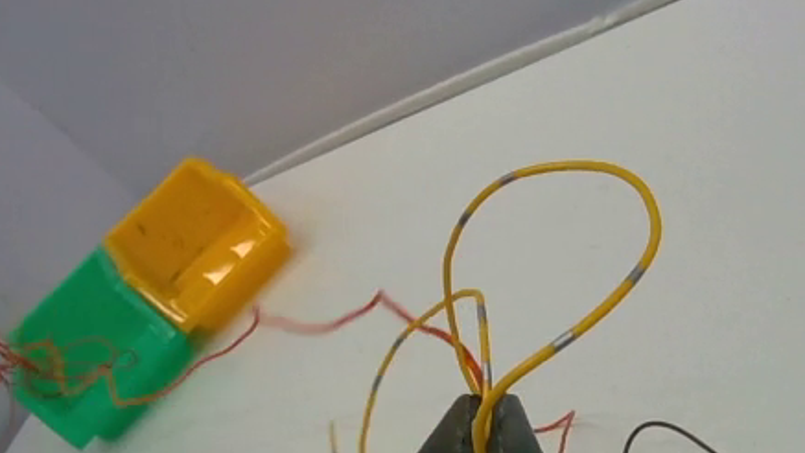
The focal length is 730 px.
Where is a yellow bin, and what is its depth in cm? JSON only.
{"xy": [201, 243], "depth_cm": 73.8}
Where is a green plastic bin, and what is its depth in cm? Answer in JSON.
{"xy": [91, 312], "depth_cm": 69.6}
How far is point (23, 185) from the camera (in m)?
0.805
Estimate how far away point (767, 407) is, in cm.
30.1
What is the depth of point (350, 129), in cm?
76.1
